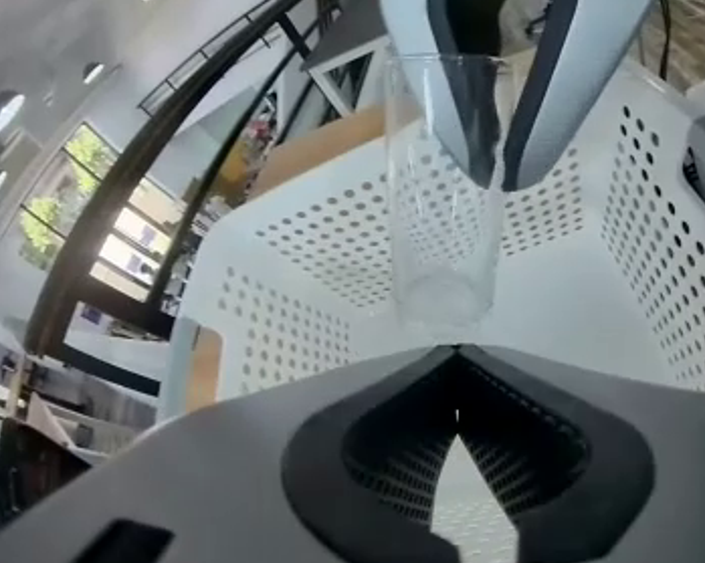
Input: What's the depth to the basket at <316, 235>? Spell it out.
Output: Eleven inches
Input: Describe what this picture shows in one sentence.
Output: A robot gripper is seen close up with a clear glass and a perforated plastic basket in front of it, inside a bright room with windows and a dark railing.
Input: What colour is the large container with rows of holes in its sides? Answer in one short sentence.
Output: It is white.
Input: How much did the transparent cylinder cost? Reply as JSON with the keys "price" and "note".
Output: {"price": null, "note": "The price can't be told from the photo."}
